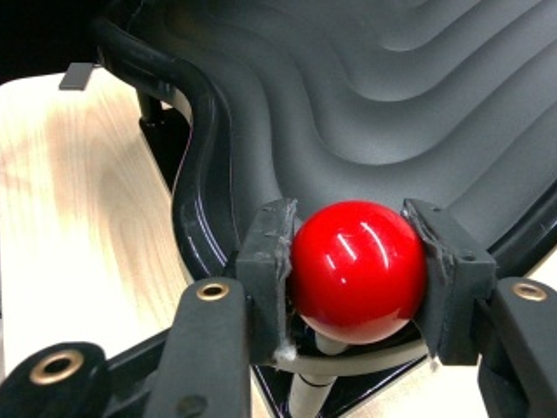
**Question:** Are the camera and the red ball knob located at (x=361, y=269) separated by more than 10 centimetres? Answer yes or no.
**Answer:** no

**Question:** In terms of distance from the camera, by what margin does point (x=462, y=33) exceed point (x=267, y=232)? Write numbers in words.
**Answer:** nine centimetres

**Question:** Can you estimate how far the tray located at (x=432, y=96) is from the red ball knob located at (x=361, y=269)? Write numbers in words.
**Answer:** twelve centimetres

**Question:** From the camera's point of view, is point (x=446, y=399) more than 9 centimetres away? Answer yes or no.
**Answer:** yes

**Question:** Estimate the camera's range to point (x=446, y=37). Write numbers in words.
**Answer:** eighteen centimetres

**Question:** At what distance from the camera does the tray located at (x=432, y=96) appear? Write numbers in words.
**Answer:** seventeen centimetres

